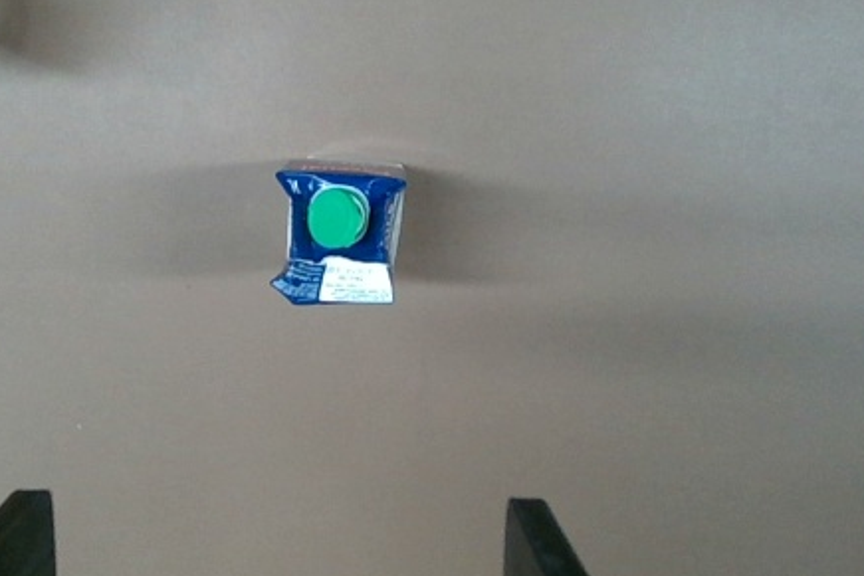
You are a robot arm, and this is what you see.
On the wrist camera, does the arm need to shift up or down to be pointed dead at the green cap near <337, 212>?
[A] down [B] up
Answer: B
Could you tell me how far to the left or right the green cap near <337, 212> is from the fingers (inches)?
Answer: 0.6 inches right.
